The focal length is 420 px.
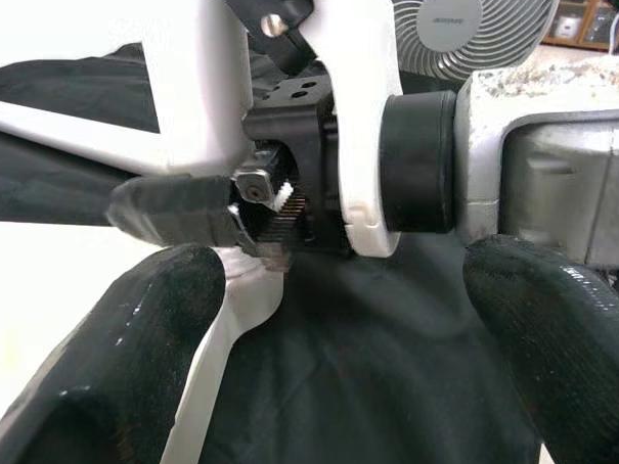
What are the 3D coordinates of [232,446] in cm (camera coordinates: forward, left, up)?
(13.8, 2.5, -7.1)

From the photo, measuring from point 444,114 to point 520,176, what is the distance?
2.4 centimetres

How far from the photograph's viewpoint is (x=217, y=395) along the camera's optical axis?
0.484 ft

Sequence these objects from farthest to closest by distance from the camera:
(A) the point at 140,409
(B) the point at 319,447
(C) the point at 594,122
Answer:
(B) the point at 319,447 → (C) the point at 594,122 → (A) the point at 140,409

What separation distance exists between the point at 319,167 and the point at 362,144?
0.014 meters

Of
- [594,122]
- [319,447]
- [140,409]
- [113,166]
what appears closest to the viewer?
[140,409]

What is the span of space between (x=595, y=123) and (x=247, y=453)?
0.134 metres

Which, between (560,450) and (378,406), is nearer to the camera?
(560,450)

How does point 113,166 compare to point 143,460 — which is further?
point 113,166

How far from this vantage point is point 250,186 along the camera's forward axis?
111 millimetres

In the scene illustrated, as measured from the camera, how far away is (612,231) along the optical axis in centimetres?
9.2

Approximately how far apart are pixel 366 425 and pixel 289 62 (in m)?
0.121

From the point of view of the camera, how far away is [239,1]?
0.105 m

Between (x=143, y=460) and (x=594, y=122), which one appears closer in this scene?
(x=143, y=460)

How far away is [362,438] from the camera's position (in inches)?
5.56

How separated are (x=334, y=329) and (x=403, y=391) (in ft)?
0.124

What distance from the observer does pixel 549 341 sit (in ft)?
0.226

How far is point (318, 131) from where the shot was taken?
0.376 feet

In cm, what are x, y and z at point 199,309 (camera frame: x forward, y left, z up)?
(8.6, 2.3, -1.6)

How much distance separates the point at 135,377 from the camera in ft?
0.199

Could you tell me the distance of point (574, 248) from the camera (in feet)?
0.321

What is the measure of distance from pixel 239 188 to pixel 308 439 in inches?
3.48

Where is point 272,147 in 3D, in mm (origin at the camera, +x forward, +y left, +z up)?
(121, 11, 24)
